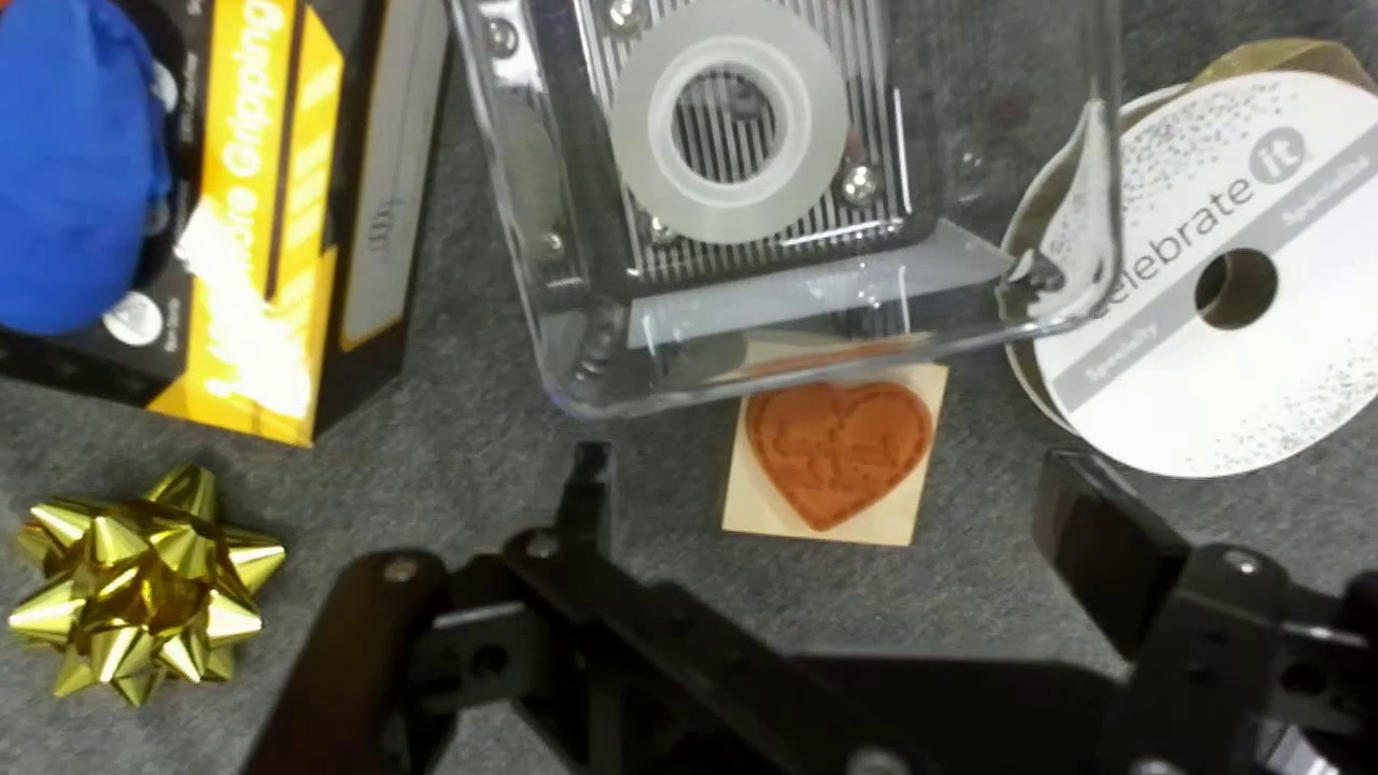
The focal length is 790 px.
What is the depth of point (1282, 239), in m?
0.189
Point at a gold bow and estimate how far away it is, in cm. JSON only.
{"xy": [146, 593], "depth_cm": 20.8}
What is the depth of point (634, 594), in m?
0.097
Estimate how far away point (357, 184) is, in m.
0.154
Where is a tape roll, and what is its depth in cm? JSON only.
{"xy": [728, 118], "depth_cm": 18.5}
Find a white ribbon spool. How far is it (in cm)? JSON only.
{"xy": [1196, 355], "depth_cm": 19.6}
